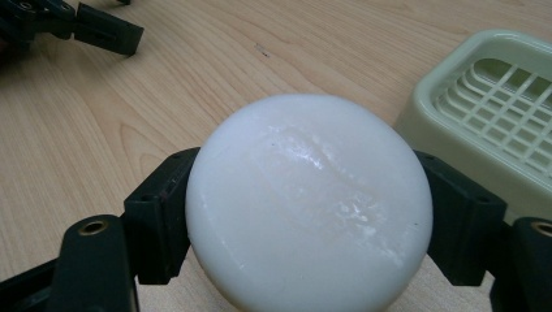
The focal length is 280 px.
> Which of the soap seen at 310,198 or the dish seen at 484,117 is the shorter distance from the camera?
the soap
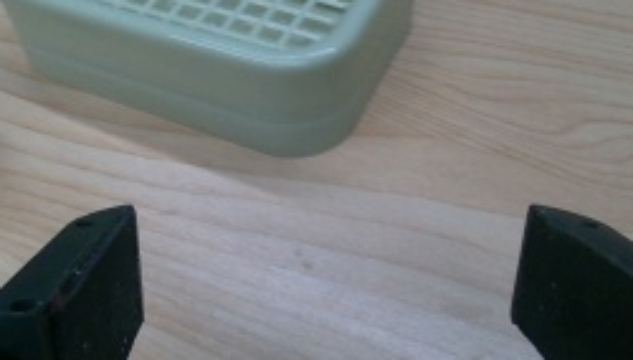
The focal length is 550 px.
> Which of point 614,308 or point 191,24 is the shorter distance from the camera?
point 614,308
